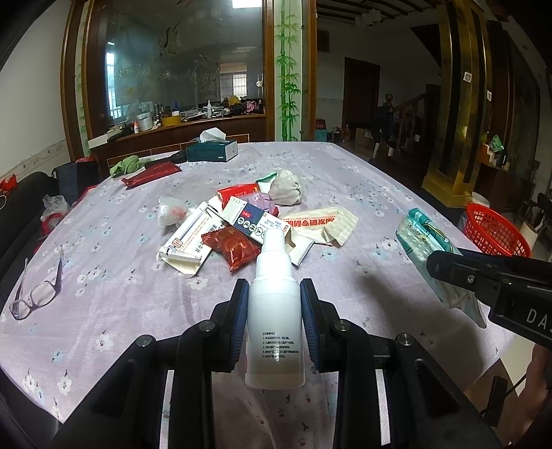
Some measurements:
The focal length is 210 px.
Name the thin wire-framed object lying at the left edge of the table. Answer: It is a pair of eyeglasses.
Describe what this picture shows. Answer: A black gripper is held over a long, speckled light-coloured table with a white bottle, a pile of packets and crumpled bags, and glasses on it, in a room with wood-framed mirrors and a red basket to the right.
depth of the white bottle at (275, 311)
[meters] Just the number. Answer: 0.098
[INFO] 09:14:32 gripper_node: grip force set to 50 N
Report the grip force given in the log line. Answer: 50 N
Looking at this photo, what's the depth of the point at (270, 408)? [meters] Just the number. Answer: 0.115
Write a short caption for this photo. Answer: A black gripper reaches over a cluttered table in a room with large mirrors.
What's the straight distance from the point at (247, 127) over to the white bottle at (275, 311)? [meters] Just the number. Answer: 1.198
